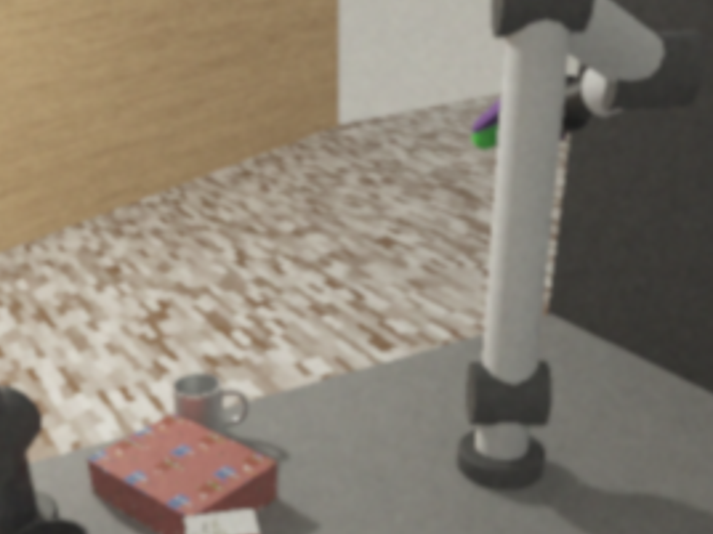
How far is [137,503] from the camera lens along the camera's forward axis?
1097 millimetres

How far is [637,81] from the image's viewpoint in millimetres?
1159

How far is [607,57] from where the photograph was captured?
44.18 inches

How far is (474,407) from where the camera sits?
1.160 meters

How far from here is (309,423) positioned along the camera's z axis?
4.403 ft

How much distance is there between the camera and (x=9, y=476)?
38.70 inches

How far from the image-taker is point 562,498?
3.883 feet

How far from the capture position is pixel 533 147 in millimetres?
1086

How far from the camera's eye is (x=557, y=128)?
1.094m
